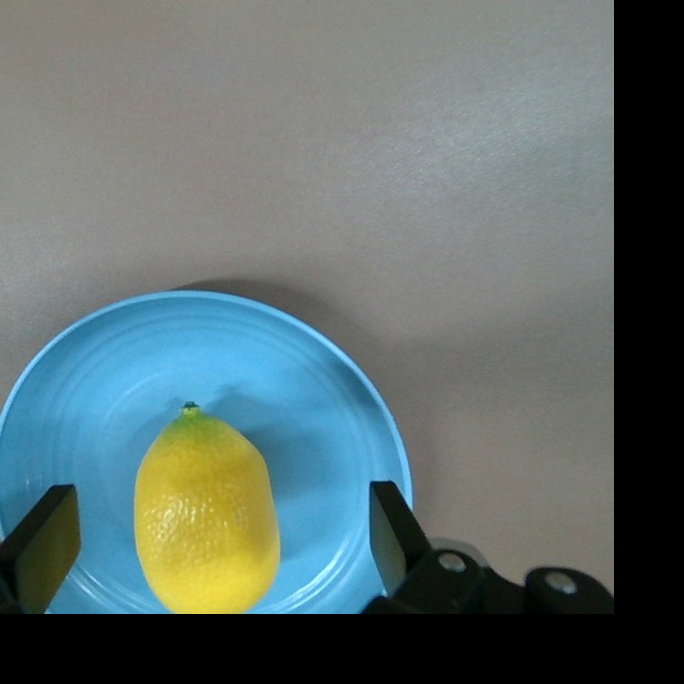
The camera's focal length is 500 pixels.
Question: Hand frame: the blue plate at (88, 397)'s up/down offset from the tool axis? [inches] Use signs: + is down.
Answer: -0.3

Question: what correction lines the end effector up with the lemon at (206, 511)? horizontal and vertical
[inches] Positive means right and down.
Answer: (-0.3, 0.8)

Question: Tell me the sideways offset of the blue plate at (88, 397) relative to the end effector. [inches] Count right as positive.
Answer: -2.8

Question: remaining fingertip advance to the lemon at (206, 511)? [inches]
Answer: 0.9

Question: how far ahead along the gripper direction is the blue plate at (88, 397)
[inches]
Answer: 3.1

